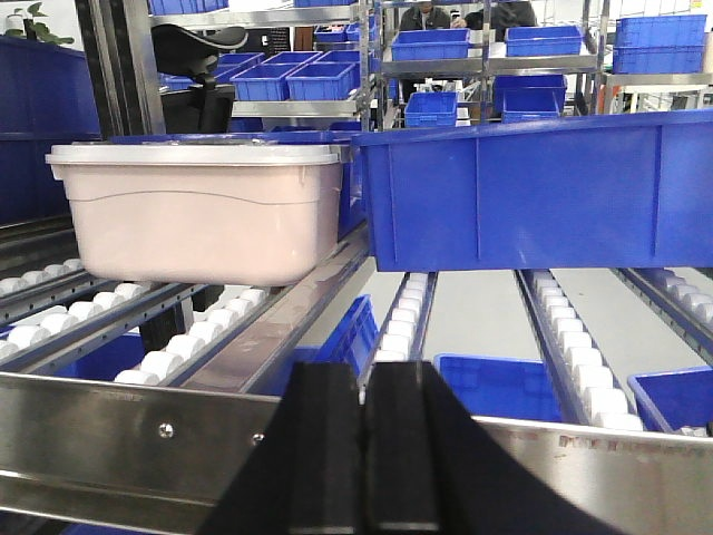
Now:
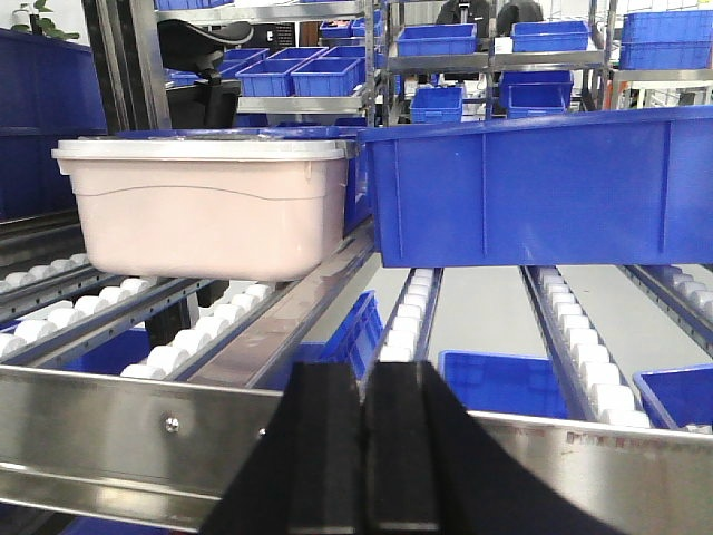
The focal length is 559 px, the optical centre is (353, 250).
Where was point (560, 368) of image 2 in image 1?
[554, 371]
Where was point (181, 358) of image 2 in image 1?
[174, 363]
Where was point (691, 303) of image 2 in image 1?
[683, 306]
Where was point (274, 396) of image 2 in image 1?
[267, 401]
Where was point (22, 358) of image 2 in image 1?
[15, 364]
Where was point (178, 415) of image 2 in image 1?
[172, 420]
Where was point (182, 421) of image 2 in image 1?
[176, 427]
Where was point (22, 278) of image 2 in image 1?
[15, 283]
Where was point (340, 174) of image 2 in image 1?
[334, 178]
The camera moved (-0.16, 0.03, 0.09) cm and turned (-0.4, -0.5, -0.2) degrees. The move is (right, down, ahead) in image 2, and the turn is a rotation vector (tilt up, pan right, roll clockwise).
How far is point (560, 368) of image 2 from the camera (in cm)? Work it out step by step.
In image 1: (554, 371)
Lens distortion: small
Corrected for the turn = (554, 371) rotated by (0.4, 0.5, 0.2) degrees = (559, 368)
Disparity in x = 559 - 560 = -1 px, too small to triangulate
Depth by eye ~ 44.4 cm
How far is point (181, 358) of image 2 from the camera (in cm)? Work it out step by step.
In image 1: (174, 363)
Lens distortion: small
Corrected for the turn = (174, 363) rotated by (0.4, 0.5, 0.2) degrees = (179, 358)
Disparity in x = 179 - 181 = -2 px, too small to triangulate
Depth by eye ~ 41.5 cm
